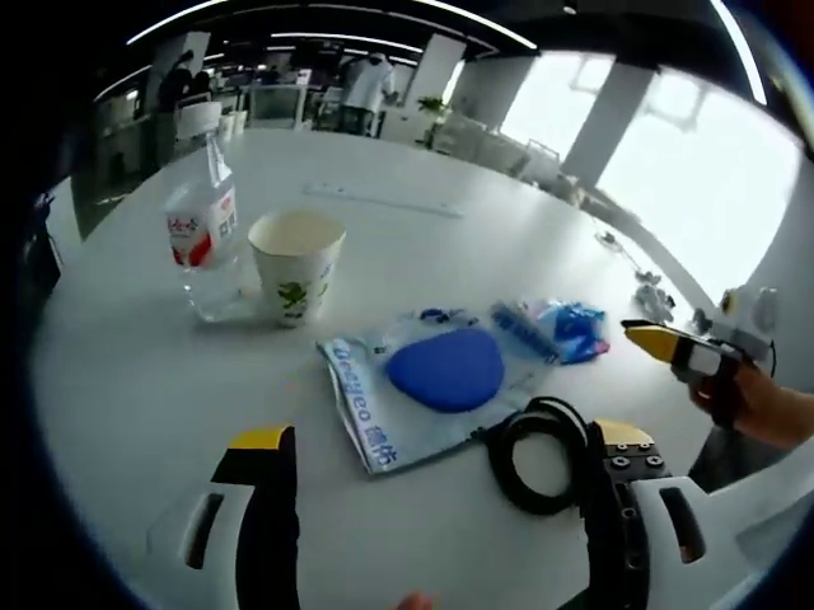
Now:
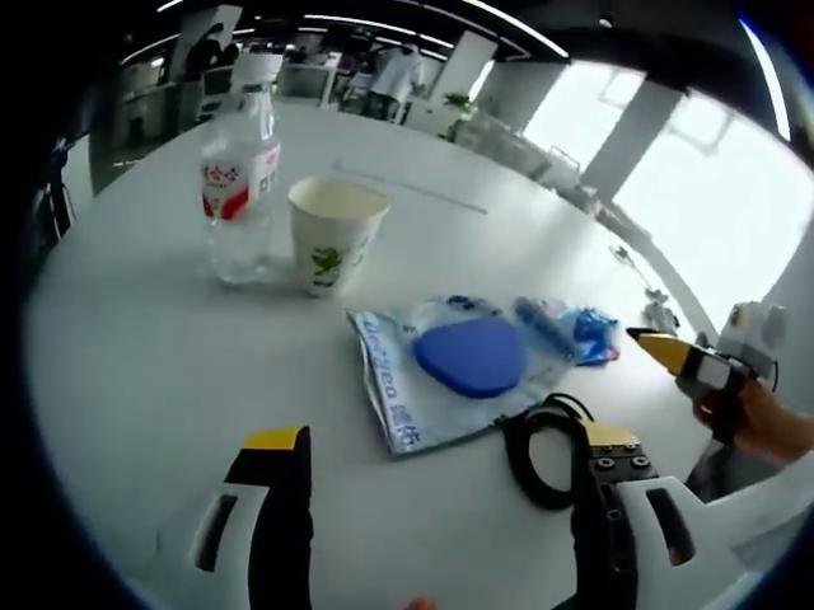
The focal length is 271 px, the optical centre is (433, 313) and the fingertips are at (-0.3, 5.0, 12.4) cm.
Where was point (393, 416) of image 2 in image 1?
[368, 438]
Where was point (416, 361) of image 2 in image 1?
[389, 381]
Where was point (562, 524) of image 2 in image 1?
[557, 528]
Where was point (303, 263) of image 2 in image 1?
[271, 298]
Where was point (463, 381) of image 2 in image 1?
[438, 397]
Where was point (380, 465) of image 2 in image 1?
[359, 485]
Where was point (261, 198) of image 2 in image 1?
[224, 241]
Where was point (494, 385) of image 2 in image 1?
[471, 398]
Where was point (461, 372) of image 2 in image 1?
[435, 389]
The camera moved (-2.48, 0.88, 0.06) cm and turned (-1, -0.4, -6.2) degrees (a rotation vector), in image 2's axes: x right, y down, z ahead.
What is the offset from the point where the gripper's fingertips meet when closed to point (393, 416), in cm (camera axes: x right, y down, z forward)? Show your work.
Same point in image 1: (368, 438)
Lens distortion: too large to triangulate
Depth ≈ 16.0 cm
Right of the camera ≈ -2.5 cm
Down from the camera ≈ 6.4 cm
Offset = (right, down, depth) - fingertips = (-2.5, 6.4, 16.0) - (-0.3, 5.0, 12.4) = (-2.2, 1.4, 3.6) cm
Would closing now pinch that exact spot? no
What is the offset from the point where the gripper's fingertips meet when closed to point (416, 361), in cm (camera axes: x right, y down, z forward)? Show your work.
Same point in image 1: (389, 381)
Lens distortion: small
Without the rotation = (389, 381) rotated by (1, 0.4, 6.2) degrees = (384, 371)
Parallax in x = 384 - 416 = -32 px
Pixels from centre = 384 - 433 = -49 px
Depth = (focal length * move right - pixels from centre * move ahead) / parallax = (271 * (-2.48) - (-49) * 0.06) / (-32) = (-672.08 - (-2.94)) / (-32) = -669.14 / (-32) = 20.9 cm
Right of the camera = (x - centre x) * depth / focal length = (416 - 433) * 20.9 / 271 = -1.3 cm
Down from the camera = (y - centre y) * depth / focal length = (361 - 313) * 20.9 / 271 = 3.7 cm
Offset = (right, down, depth) - fingertips = (-1.3, 3.7, 20.9) - (-0.3, 5.0, 12.4) = (-1.0, -1.3, 8.5) cm
Would closing now pinch that exact spot? no
